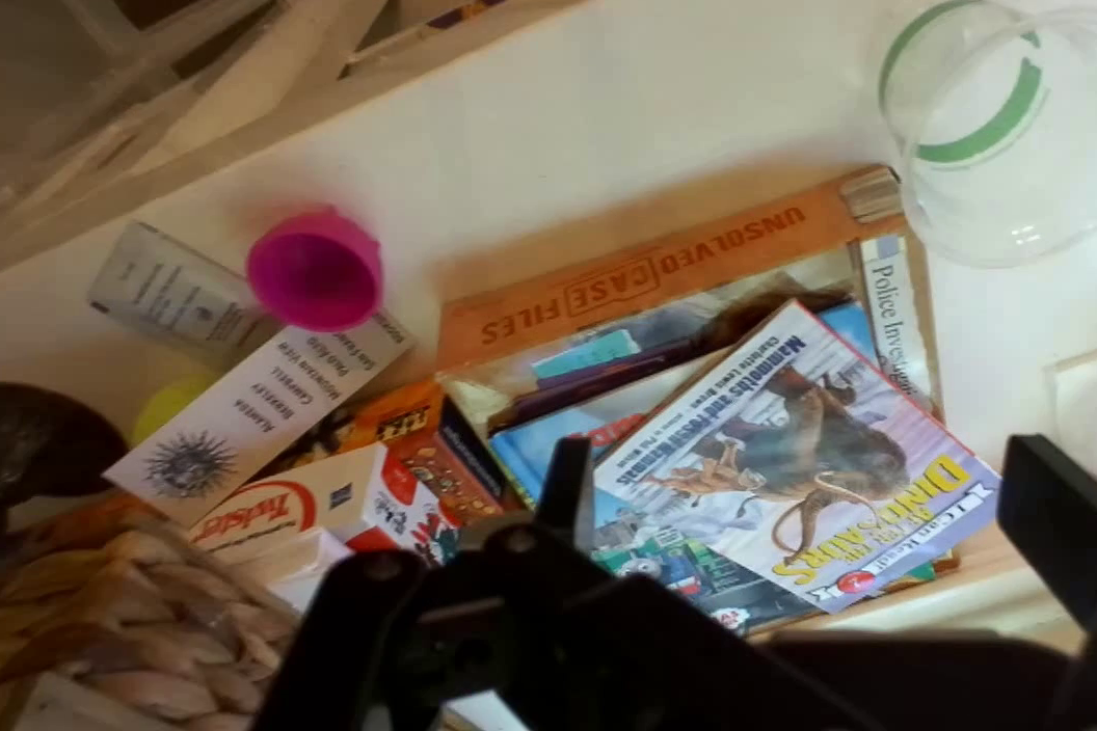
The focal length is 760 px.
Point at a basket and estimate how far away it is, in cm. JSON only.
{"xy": [146, 633], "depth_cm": 30.1}
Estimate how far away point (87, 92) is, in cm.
116.3
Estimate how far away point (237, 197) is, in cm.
36.2
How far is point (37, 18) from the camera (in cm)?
115.1
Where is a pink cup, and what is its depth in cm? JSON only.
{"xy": [315, 270], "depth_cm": 38.4}
